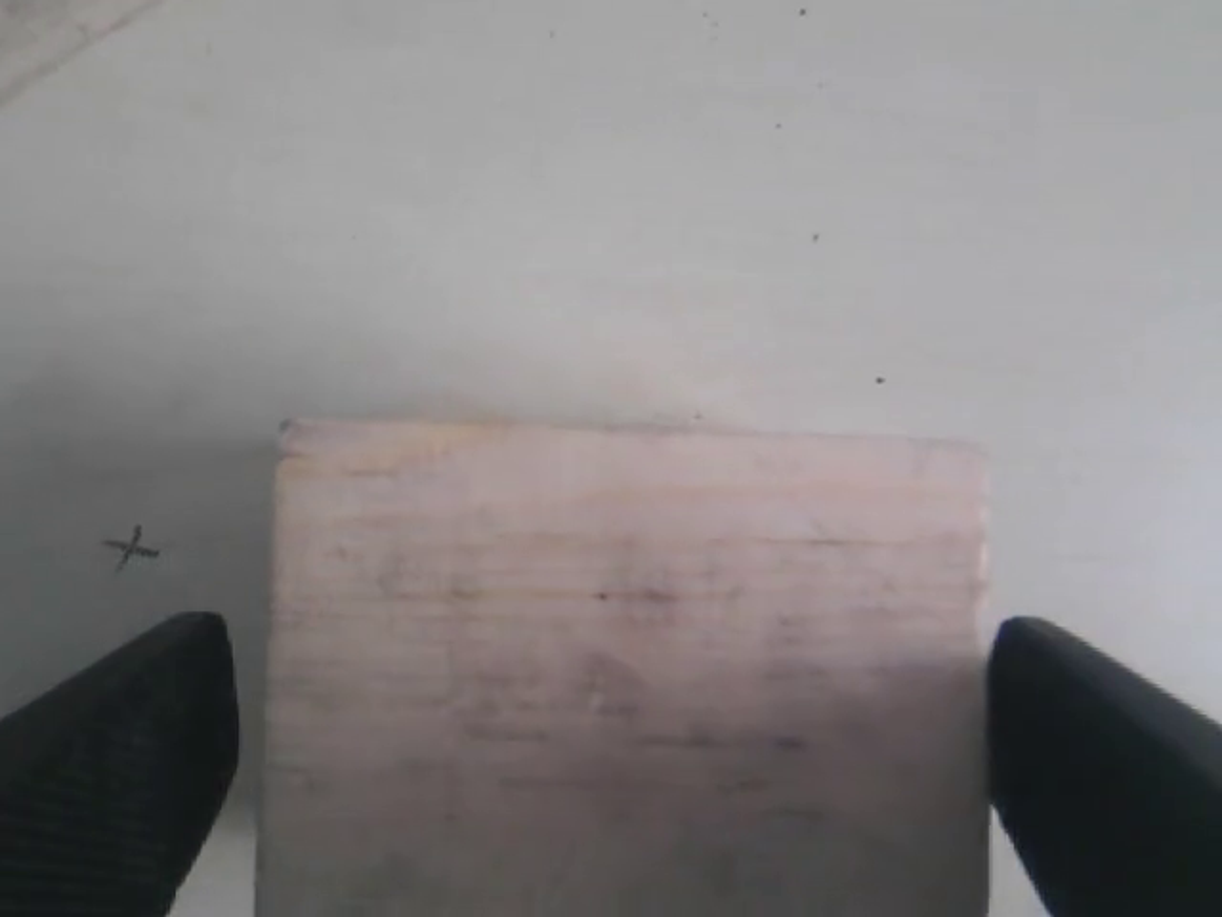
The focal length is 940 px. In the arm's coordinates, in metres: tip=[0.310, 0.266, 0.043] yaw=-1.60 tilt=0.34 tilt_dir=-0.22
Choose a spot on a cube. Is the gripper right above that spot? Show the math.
Cube: at (631, 652)
Where the gripper would land: (620, 686)
Error right in the picture: about -0.001 m
Error up in the picture: about 0.008 m
Picture right, in the arm's axes = (cos(yaw), sin(yaw)) = (cos(-1.60), sin(-1.60)) = (-0.029, -1.000)
Picture up, in the arm's axes = (-sin(yaw), cos(yaw)) = (1.000, -0.029)
Move = error right * picture right + error up * picture up = -0.001 * (-0.029, -1.000) + 0.008 * (1.000, -0.029) = (0.008, 0.001) m
New position = tip + move = (0.310, 0.266) + (0.008, 0.001) = (0.318, 0.267) m
Distance to move = sqrt(0.008^2 + 0.001^2) = 0.008 m
Lined up (within 0.02 m)? 0.008 < 0.02, so yes
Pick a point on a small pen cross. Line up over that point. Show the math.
Small pen cross: at (132, 551)
Where the gripper would land: (620, 686)
Error right in the picture: about -0.086 m
Error up in the picture: about 0.006 m
Picture right, in the arm's axes = (cos(yaw), sin(yaw)) = (cos(-1.60), sin(-1.60)) = (-0.029, -1.000)
Picture up, in the arm's axes = (-sin(yaw), cos(yaw)) = (1.000, -0.029)
Move = error right * picture right + error up * picture up = -0.086 * (-0.029, -1.000) + 0.006 * (1.000, -0.029) = (0.008, 0.086) m
New position = tip + move = (0.310, 0.266) + (0.008, 0.086) = (0.318, 0.352) m
Distance to move = sqrt(0.008^2 + 0.086^2) = 0.086 m
Lined up before the move (within 0.02 m)? 0.086 >= 0.02, so no
